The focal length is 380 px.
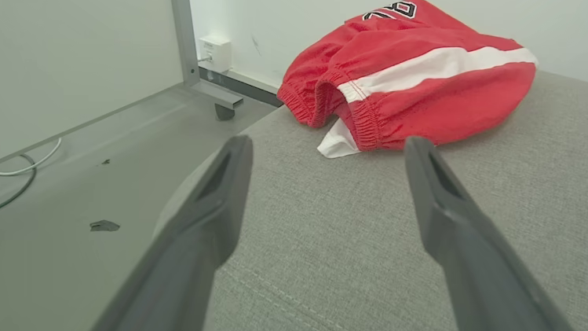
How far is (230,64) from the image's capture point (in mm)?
1119

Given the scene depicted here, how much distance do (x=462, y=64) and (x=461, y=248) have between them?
308 mm

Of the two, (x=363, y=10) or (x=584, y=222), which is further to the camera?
(x=363, y=10)

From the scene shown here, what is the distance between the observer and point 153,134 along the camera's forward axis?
100.2 cm

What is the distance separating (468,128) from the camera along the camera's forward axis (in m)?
0.312

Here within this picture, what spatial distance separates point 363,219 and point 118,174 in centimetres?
72.2

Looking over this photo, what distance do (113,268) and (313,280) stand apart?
1.644ft

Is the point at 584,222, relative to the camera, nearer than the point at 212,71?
Yes

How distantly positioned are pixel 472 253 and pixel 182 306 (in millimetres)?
53

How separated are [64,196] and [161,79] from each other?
349 mm

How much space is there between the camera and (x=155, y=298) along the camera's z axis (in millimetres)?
65

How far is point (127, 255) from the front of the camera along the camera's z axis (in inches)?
26.16

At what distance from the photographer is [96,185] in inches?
32.43

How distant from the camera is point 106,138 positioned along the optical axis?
977mm

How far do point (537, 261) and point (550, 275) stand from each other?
0.037ft

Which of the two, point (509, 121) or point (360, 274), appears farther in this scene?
point (509, 121)

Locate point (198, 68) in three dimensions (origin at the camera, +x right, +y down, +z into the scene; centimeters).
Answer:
(-26.1, -26.9, 103.6)

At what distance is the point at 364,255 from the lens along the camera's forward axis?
0.264 meters

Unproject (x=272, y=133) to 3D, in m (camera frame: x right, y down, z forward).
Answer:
(-0.022, -0.034, 0.385)

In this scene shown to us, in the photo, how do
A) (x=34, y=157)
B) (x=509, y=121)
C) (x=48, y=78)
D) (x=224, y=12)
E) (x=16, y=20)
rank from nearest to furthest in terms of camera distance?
(x=509, y=121), (x=16, y=20), (x=48, y=78), (x=34, y=157), (x=224, y=12)

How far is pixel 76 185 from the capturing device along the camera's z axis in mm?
824

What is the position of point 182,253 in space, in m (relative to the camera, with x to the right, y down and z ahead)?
(-0.020, 0.016, 0.072)

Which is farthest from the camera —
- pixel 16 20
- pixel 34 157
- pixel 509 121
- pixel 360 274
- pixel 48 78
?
pixel 34 157
